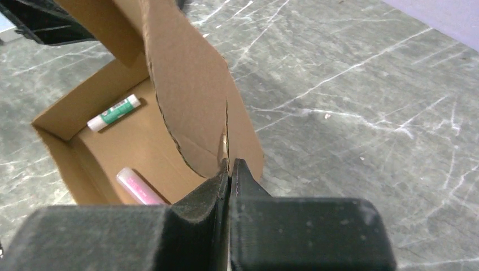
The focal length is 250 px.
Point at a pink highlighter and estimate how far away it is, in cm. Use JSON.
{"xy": [129, 179], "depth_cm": 33.0}
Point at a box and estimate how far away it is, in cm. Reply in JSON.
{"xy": [162, 141], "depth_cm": 36.4}
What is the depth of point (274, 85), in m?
0.39
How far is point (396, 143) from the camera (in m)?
0.34
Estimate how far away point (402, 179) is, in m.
0.32
